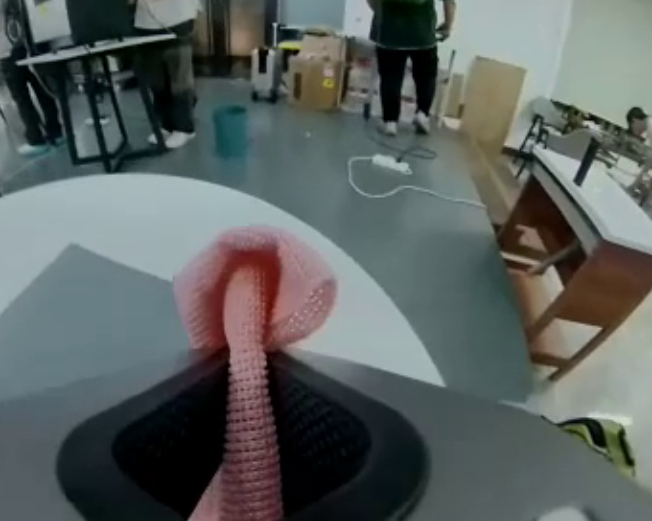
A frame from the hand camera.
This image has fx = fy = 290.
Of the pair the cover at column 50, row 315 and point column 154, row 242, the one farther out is point column 154, row 242.
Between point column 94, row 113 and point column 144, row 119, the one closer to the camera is point column 94, row 113.
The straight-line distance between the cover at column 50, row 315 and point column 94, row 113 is 1.61 m.
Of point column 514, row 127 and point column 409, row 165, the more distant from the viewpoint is point column 514, row 127.
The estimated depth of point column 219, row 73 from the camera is 3.32 m.
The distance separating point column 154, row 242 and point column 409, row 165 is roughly 2.08 m.
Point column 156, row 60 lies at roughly 1.34 m from the camera.
